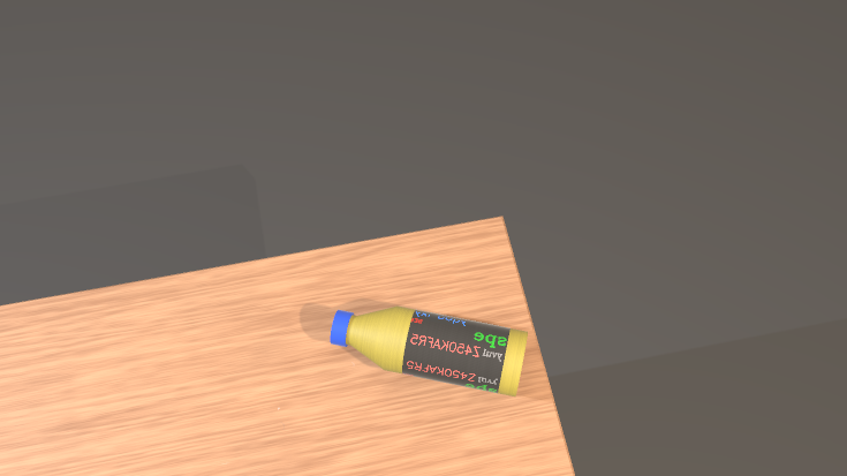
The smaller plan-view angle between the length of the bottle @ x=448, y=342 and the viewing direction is 77°.
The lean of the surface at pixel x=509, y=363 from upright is 65°.
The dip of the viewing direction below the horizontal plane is 61°.
